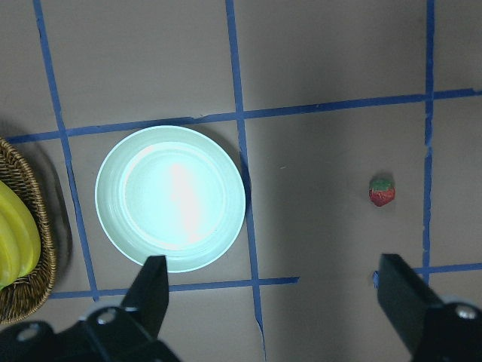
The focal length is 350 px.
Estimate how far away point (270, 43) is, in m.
0.43
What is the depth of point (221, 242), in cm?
47.2
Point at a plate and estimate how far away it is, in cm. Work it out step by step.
Position in the image: (171, 199)
Endpoints: (96, 179), (243, 216)
Apparent span = sqrt((243 - 96)^2 + (216 - 179)^2) = 152 px
Actual span: about 19.4 cm
Depth = focal length * actual span / apparent span = 350 * 19.4 / 152 = 44.7 cm
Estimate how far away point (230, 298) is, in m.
0.51
